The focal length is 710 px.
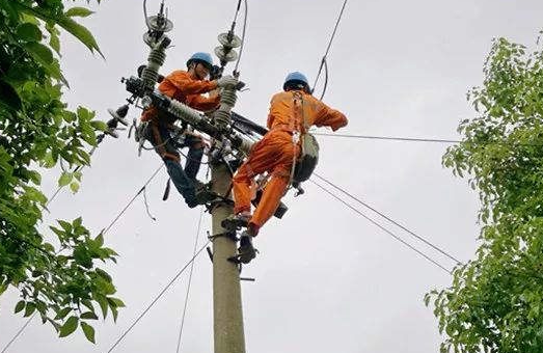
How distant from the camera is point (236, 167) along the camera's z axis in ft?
16.3

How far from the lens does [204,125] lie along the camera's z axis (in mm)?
5055

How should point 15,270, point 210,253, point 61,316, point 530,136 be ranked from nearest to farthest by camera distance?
point 61,316 → point 15,270 → point 210,253 → point 530,136

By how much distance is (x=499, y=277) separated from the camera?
5.38m

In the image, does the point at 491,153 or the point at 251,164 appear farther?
the point at 491,153

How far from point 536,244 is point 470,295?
0.63m

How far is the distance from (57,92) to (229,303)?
4.72 feet

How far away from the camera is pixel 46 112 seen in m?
3.77

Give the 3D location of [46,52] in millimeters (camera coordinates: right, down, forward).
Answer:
(-434, -239, 1374)

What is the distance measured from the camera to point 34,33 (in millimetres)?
1417

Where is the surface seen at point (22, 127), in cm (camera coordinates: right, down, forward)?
(-135, -27, 385)

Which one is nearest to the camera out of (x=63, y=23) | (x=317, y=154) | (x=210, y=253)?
(x=63, y=23)

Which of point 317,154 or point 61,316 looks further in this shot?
point 317,154

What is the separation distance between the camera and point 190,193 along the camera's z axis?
535cm

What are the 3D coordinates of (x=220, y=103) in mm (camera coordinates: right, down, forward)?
(-366, -524, 5117)

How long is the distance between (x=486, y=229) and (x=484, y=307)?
0.77m

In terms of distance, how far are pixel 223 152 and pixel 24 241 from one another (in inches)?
70.7

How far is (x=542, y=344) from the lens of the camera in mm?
4790

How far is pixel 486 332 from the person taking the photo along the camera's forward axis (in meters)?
5.40

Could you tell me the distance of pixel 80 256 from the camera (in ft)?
10.0

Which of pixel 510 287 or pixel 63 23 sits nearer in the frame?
pixel 63 23

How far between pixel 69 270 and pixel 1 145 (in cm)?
99

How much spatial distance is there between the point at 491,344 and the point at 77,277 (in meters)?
3.63
